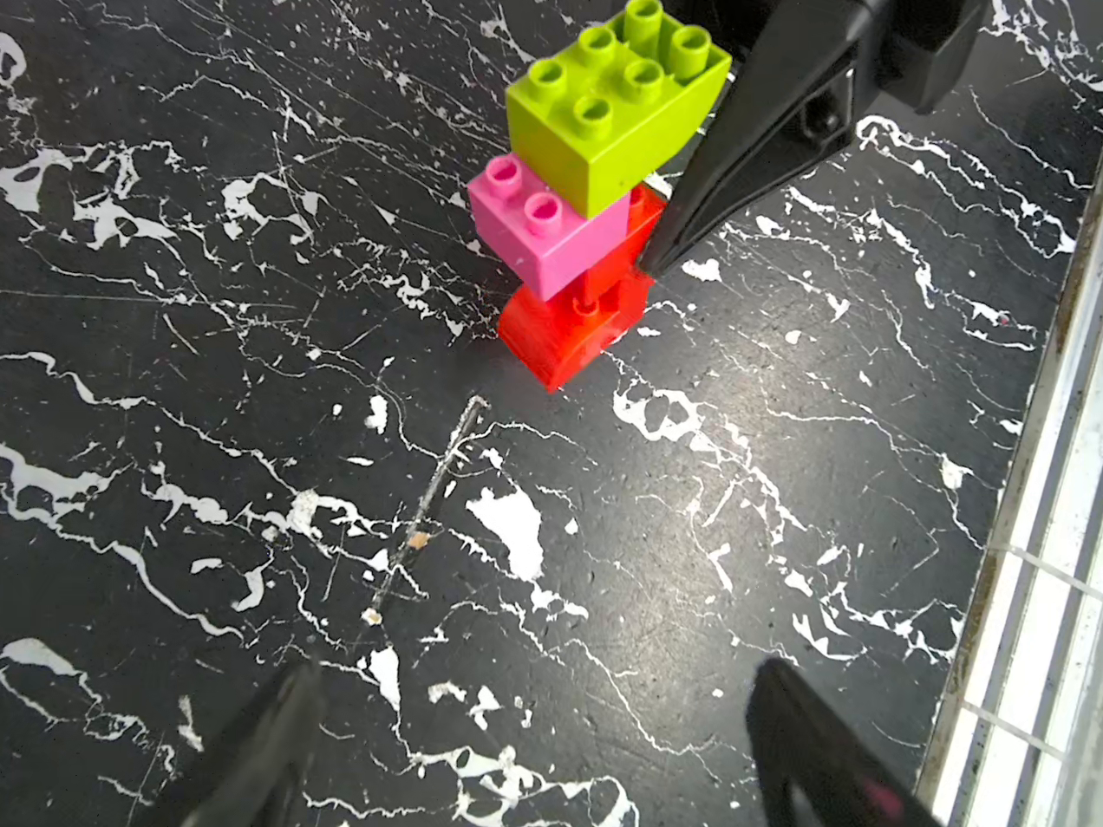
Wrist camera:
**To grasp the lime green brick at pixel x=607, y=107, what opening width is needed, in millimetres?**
I'd say 47 mm.

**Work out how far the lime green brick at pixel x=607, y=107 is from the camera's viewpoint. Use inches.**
Roughly 5.0 in.

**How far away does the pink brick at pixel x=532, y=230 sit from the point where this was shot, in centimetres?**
It's 13.8 cm away.

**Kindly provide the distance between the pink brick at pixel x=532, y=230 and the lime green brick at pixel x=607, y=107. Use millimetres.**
Close to 30 mm.

